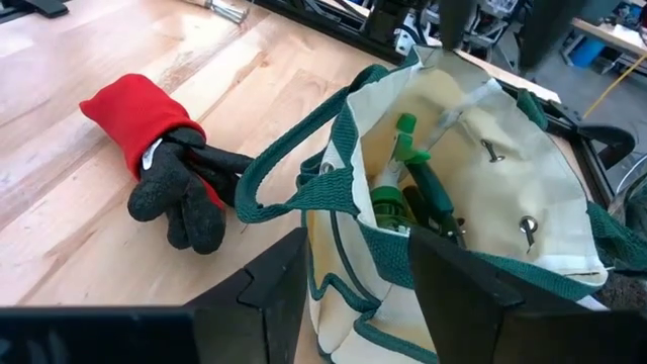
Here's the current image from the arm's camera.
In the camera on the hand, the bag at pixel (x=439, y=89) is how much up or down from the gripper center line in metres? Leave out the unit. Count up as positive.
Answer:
0.037
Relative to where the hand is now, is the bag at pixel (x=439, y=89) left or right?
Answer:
right
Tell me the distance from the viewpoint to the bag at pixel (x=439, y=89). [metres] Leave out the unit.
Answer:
0.235
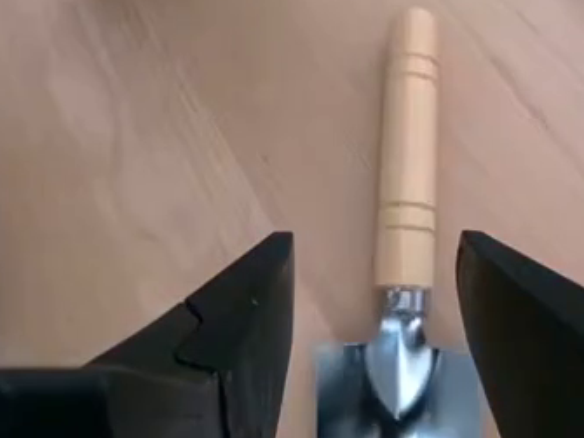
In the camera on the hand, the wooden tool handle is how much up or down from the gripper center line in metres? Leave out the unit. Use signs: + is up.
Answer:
0.002
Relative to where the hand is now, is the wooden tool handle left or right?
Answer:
right
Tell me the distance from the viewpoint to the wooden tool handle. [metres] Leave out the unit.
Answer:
0.183
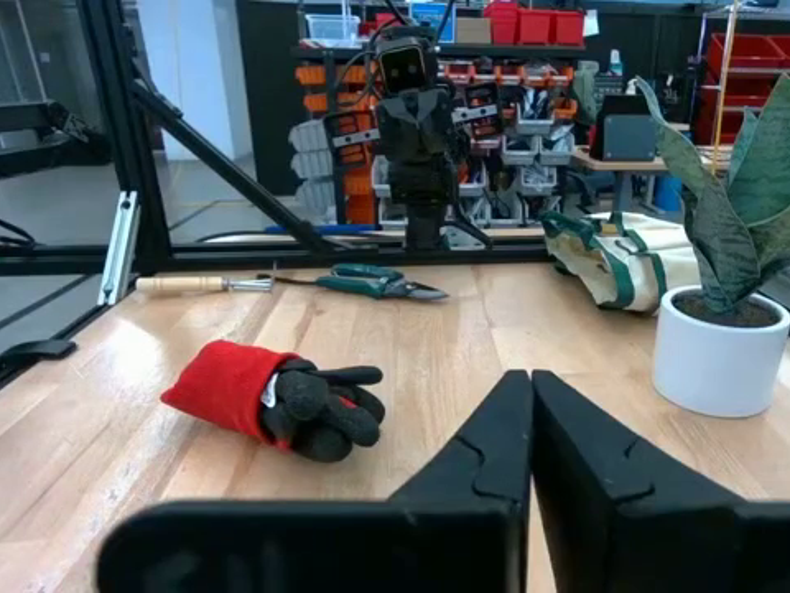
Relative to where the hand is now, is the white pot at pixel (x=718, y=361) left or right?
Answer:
right
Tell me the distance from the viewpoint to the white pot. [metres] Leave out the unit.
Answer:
0.394
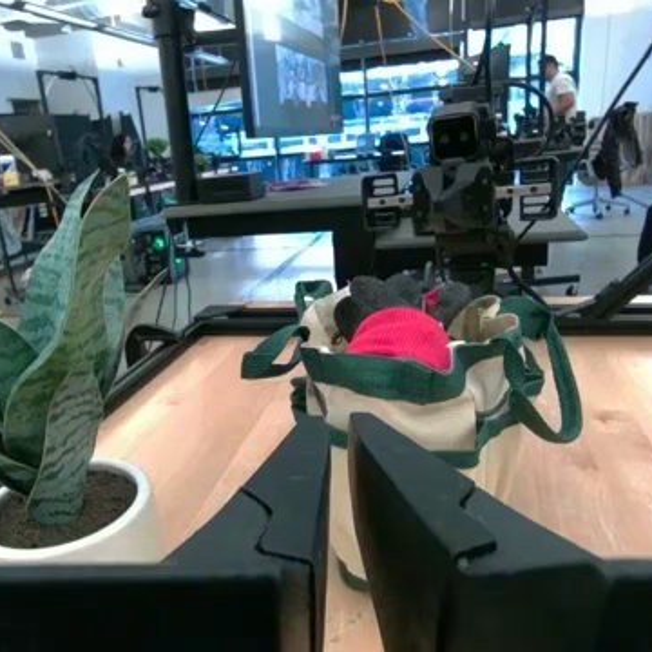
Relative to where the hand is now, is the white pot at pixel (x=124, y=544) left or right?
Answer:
left
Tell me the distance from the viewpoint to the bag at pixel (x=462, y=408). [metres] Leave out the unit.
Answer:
0.280
